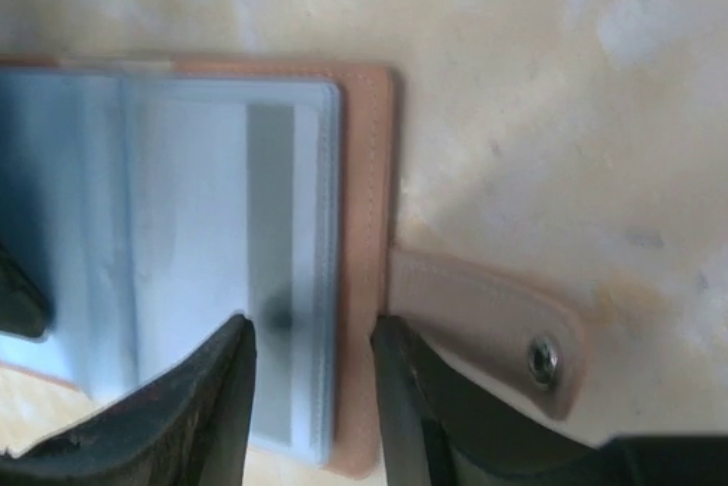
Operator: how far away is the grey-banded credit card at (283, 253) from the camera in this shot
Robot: From where the picture was taken, the grey-banded credit card at (283, 253) is about 15.6 centimeters away.
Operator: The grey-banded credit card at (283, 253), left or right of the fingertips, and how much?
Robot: The left/right gap between the gripper fingers and the grey-banded credit card at (283, 253) measures 0.9 centimeters to the left.
